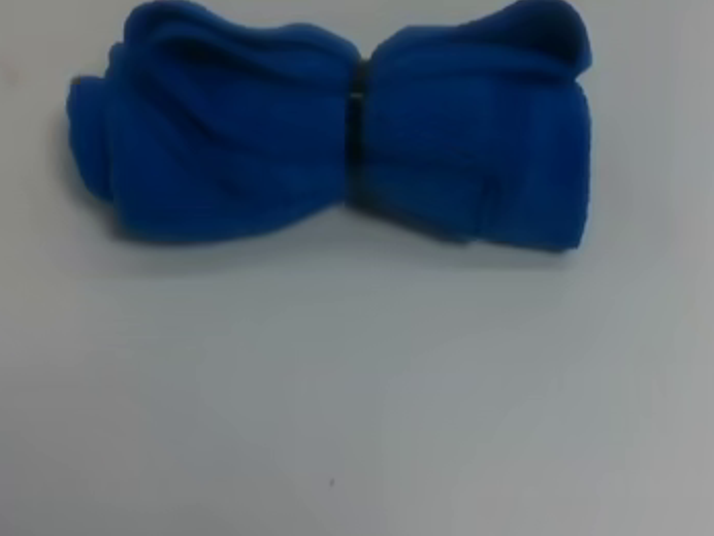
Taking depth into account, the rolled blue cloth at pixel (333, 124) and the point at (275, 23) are 10 centimeters apart.
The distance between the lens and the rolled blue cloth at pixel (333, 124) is 38 centimeters.
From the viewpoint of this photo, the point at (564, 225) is 40 centimeters away.
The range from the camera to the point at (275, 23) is 46 centimeters.
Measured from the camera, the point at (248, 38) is 38 centimeters away.
